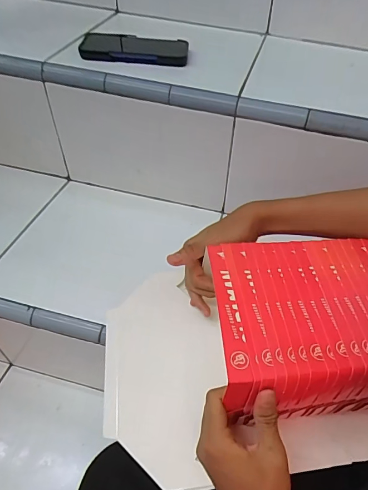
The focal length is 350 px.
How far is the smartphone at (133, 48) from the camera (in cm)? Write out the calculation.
Edge pixels: (78, 45), (188, 53)
Real size across the view ≈ 17.5 cm
Apparent size = √((188 - 78)² + (53 - 45)²) = 110 px
Distance = focal length × real size / apparent size = 350 × 17.5 / 110 = 55.7 cm
